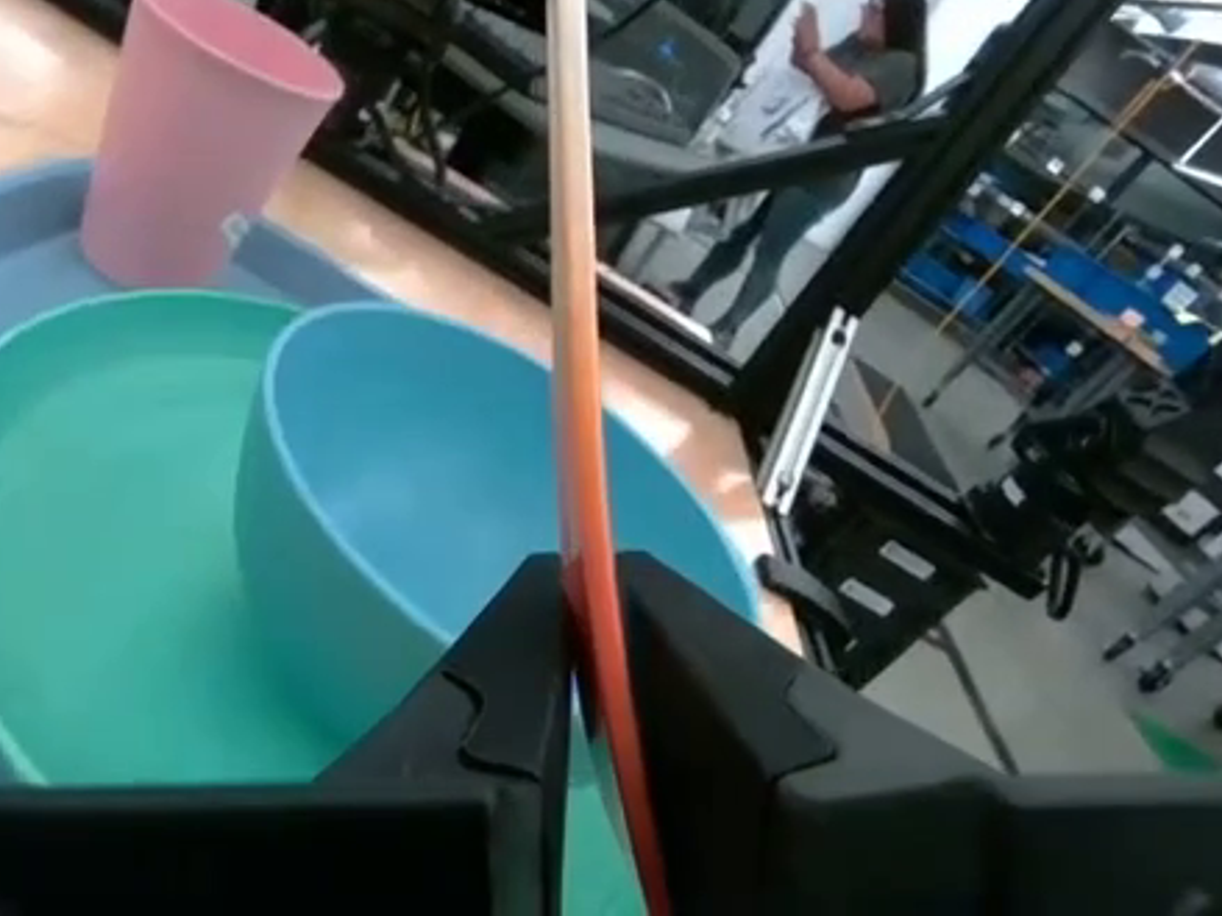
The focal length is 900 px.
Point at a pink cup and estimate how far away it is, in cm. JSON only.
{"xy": [226, 90], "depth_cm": 31.9}
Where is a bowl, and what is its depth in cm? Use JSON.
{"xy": [399, 469], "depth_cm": 29.9}
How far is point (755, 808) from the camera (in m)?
0.061
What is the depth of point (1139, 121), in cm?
419.9
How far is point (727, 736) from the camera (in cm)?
6.6
